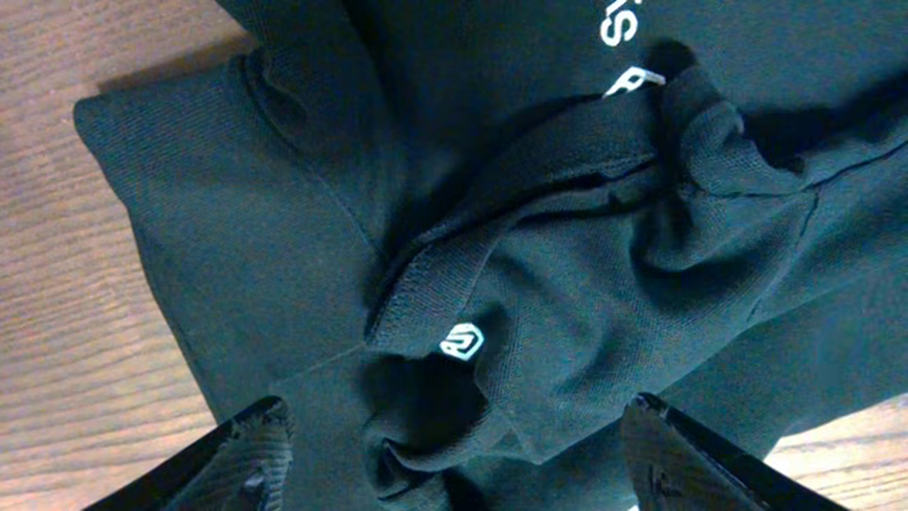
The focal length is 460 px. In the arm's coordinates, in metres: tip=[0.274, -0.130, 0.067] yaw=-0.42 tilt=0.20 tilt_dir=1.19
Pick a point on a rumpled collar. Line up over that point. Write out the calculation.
Rumpled collar: at (468, 277)
Going straight down, the gripper lands at: (455, 329)
Error right in the image ≈ 0.004 m
Error up in the image ≈ 0.018 m
Image right, in the arm's axes = (cos(yaw), sin(yaw)) = (cos(-0.42), sin(-0.42)) = (0.913, -0.408)
Image up, in the arm's axes = (-sin(yaw), cos(yaw)) = (0.408, 0.913)
Move = error right × image right + error up × image up = 0.004 × (0.913, -0.408) + 0.018 × (0.408, 0.913) = (0.011, 0.015) m
New position = tip + move = (0.274, -0.130) + (0.011, 0.015) = (0.285, -0.115) m
Distance to move = √(0.011² + 0.015²) = 0.019 m
Lined up before the move (within 0.02 m)? 0.019 < 0.02, so yes
